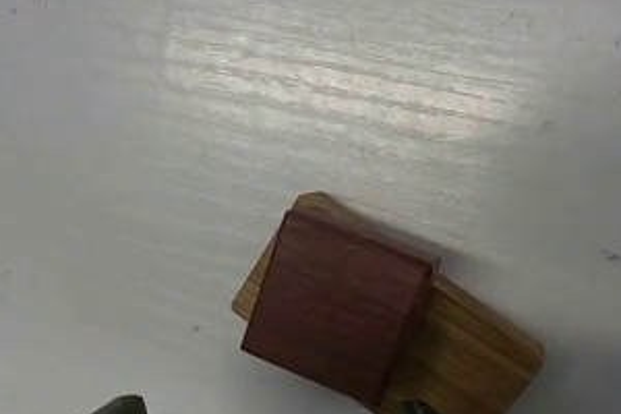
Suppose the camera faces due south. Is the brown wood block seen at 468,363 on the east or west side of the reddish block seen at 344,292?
west
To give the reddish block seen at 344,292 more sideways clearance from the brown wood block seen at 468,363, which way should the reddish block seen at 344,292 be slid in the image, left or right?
left
